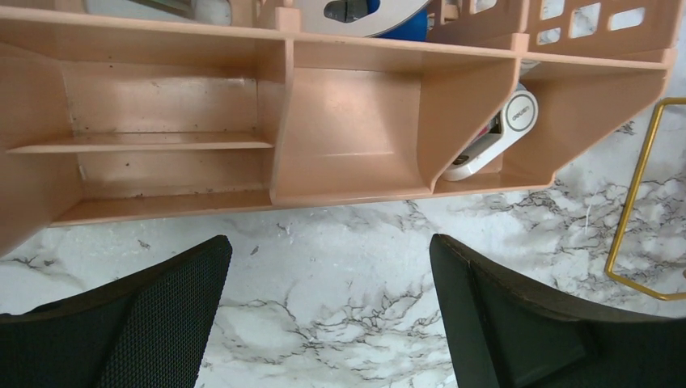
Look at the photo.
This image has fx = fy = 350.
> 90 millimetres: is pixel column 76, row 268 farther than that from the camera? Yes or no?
Yes.
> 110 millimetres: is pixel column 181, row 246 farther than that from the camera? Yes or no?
Yes.
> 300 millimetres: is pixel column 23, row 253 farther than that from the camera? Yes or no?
No.
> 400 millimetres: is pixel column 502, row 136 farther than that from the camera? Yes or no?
No.
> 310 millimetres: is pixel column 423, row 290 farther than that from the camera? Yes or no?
No.
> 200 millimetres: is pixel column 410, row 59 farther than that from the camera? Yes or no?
No.
